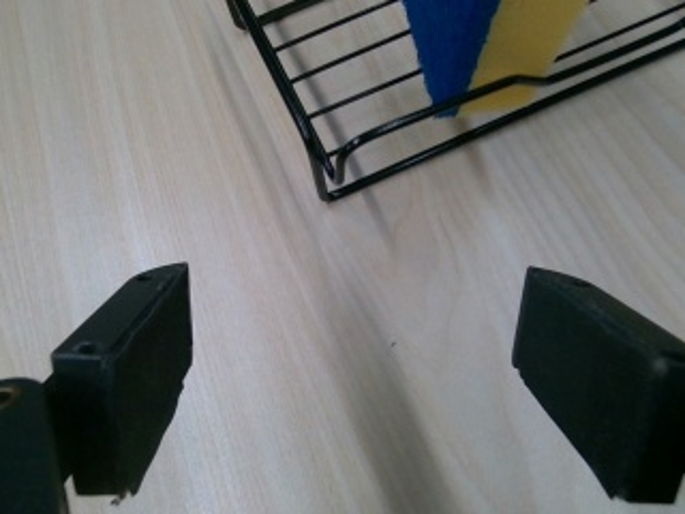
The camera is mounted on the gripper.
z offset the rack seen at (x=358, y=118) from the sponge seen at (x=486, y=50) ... 3 inches
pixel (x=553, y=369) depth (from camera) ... 4 inches
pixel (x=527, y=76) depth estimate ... 6 inches
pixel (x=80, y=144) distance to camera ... 8 inches
